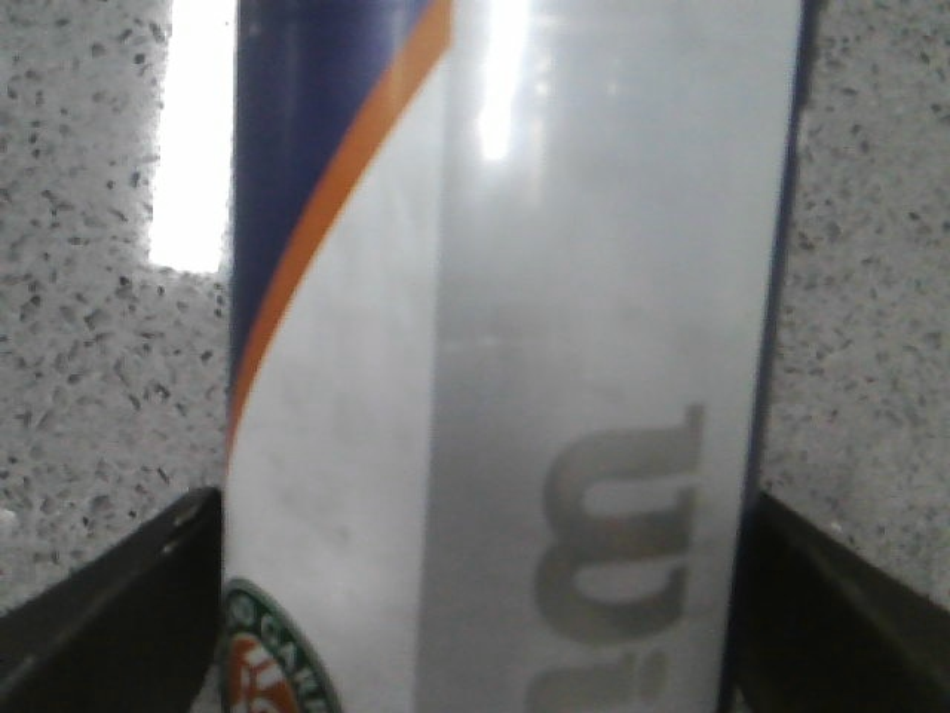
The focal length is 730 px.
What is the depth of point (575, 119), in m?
0.070
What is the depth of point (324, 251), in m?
0.074
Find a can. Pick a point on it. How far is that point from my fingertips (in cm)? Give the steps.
Where the fingertips would meet: at (489, 540), depth: about 11.7 cm
Can: at (506, 204), depth: about 7.1 cm
Forward = object depth - fingertip depth = 7.1 - 11.7 = -4.6 cm
Right of the fingertips: about 0.1 cm
Down from the fingertips: about -4.5 cm
Straight-line distance = sqrt(forward^2 + right^2 + down^2) = sqrt((-4.6)^2 + 0.1^2 + (-4.5)^2) = 6.4 cm
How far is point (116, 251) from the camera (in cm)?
13.0
